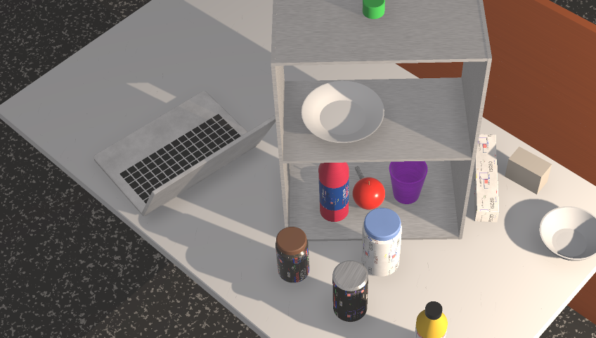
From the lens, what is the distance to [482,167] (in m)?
2.045

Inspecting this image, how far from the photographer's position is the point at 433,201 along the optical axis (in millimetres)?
2035

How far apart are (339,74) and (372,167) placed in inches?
11.38

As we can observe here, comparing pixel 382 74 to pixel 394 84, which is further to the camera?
pixel 382 74

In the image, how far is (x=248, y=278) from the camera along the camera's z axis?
194.3cm

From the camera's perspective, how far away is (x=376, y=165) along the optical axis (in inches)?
82.64

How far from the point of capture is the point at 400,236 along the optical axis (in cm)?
185.4

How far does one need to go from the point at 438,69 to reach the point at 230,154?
69.0 cm

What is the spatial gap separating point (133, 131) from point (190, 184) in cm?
23.5

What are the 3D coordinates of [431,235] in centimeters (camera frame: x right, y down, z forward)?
(27.0, 13.5, 198.2)

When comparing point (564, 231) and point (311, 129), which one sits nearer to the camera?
point (311, 129)

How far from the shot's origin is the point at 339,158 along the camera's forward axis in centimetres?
178.7

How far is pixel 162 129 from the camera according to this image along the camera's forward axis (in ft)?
7.146

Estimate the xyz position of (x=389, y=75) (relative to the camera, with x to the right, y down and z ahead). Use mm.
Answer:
(213, -216, 2269)

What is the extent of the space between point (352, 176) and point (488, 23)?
0.489 m

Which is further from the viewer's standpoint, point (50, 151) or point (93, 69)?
point (93, 69)

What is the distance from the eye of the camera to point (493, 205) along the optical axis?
198.5 centimetres
